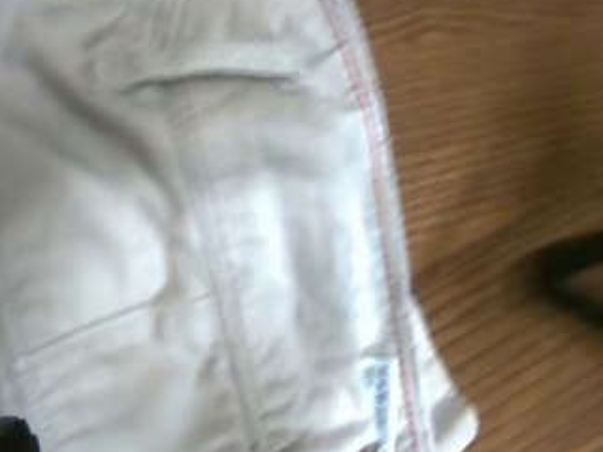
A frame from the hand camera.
In this photo, of point 272,257 and point 481,388, the more distant one is point 481,388.
A string stretched from point 100,130 to point 259,217 would measure 0.059 meters.
Looking through the camera, point 300,136 is about 0.225 meters away.
The distance between the camera and point 259,217 comes out to 0.218 meters.
